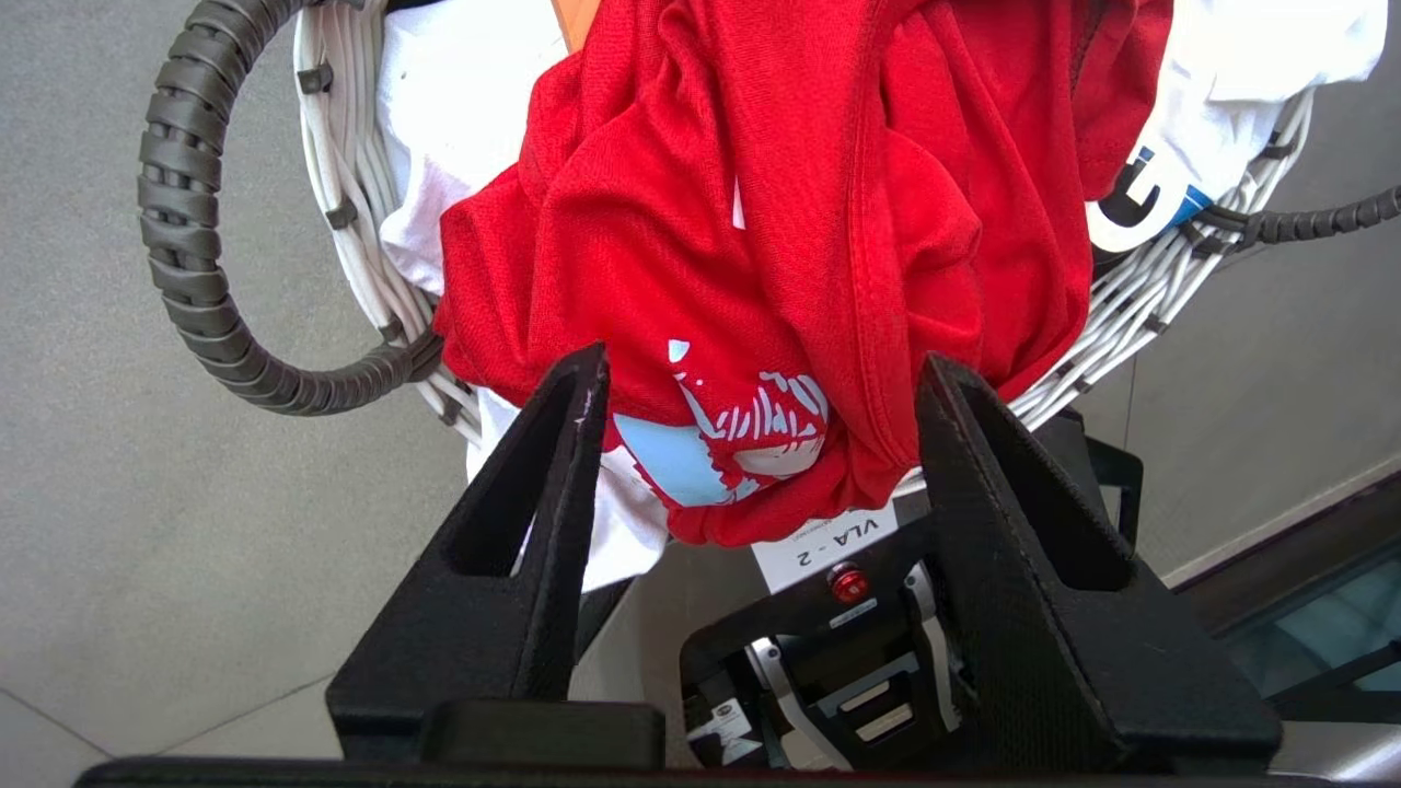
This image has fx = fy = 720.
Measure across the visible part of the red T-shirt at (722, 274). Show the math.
Physical span ~ 19.8 cm
Opposite edges: (444, 274), (1091, 274)
Apparent span = 1091 - 444 = 647 px
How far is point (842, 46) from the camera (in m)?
0.172
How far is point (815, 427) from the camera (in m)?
0.201
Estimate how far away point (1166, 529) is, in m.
1.026
